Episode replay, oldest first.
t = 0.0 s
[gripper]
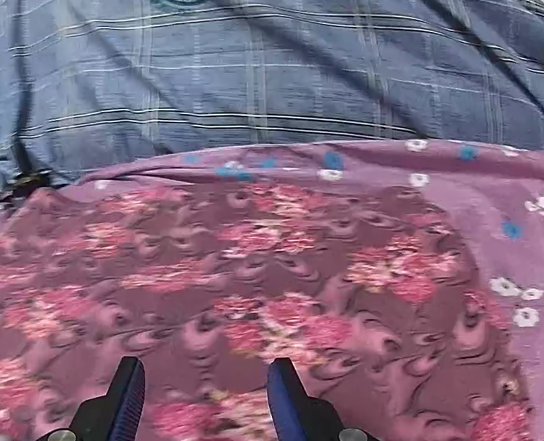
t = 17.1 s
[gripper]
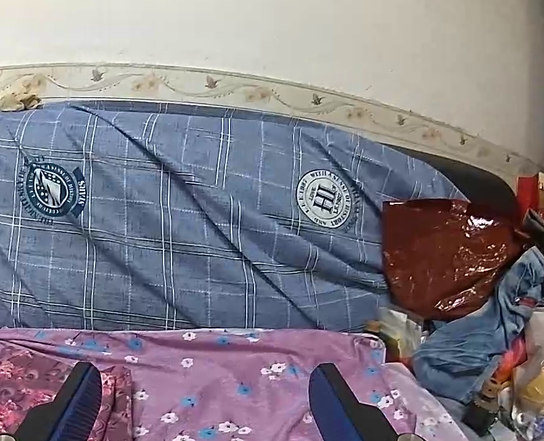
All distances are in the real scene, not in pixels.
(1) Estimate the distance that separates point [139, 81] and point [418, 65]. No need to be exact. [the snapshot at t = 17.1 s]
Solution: Straight line: 0.86 meters.
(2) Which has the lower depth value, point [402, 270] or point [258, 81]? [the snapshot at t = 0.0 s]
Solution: The nearer one is point [402, 270].
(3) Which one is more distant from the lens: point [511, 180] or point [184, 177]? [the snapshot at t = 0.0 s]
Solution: point [184, 177]
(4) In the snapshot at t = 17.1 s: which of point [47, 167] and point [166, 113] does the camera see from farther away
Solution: That's point [166, 113].
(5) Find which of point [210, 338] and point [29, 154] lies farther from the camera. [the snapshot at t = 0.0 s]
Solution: Point [29, 154] is further.
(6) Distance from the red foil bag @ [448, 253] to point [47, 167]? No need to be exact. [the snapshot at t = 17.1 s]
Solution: approx 0.78 meters
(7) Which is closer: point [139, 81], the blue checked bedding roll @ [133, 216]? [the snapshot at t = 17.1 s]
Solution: Going with the blue checked bedding roll @ [133, 216].
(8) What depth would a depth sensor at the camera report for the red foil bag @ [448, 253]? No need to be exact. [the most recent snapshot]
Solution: Depth: 0.69 meters.
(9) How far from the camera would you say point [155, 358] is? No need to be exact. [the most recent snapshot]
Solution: Its depth is about 0.56 meters.
